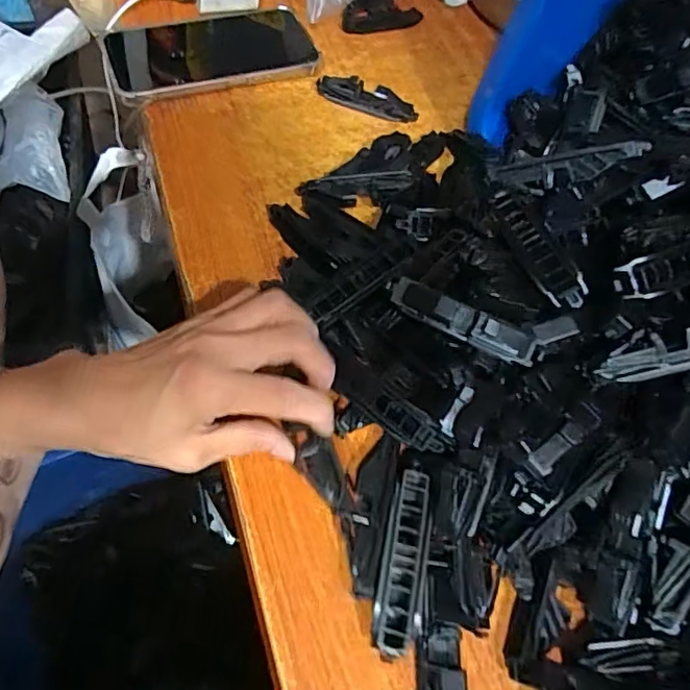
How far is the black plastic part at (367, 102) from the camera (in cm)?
45.7
